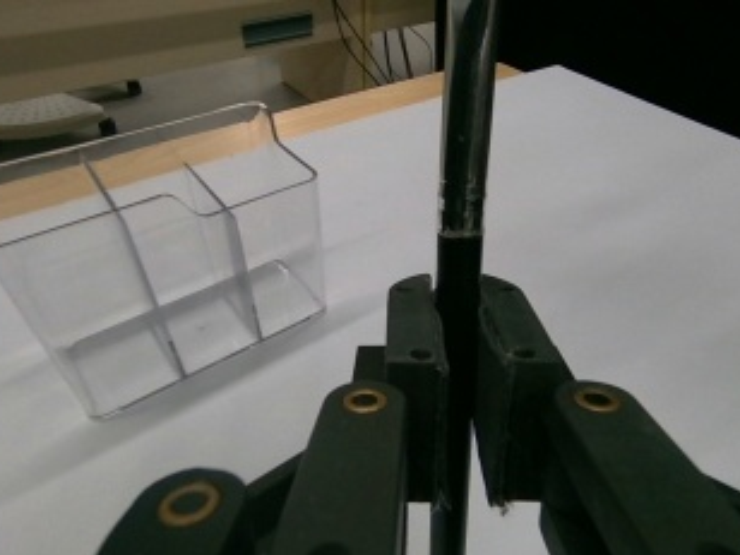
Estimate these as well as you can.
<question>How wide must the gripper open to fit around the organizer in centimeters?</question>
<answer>About 12.8 centimetres, judging by the image.</answer>
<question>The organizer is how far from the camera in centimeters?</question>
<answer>20.4 centimetres.</answer>
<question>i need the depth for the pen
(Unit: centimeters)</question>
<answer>8.2 centimetres.</answer>
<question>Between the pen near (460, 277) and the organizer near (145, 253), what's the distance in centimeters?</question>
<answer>It comes to 16.4 centimetres.</answer>
